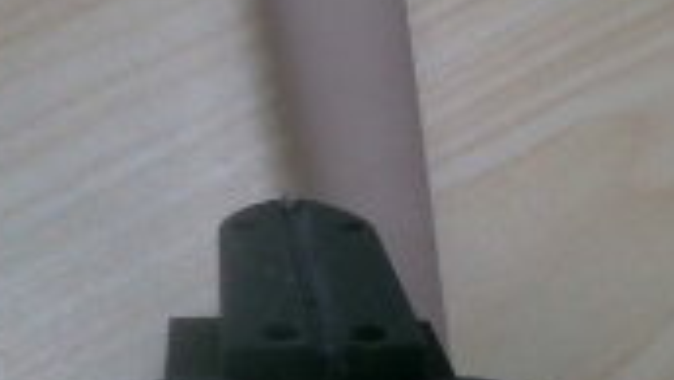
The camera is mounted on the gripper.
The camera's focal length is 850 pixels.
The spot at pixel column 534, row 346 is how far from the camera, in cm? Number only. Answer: 13.5
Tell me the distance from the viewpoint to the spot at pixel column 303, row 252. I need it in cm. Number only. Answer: 9.4
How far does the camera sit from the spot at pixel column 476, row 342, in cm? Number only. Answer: 13.3
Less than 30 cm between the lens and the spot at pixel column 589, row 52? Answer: Yes.
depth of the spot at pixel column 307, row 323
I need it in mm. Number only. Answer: 81
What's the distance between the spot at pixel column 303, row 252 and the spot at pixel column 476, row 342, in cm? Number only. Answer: 4.9
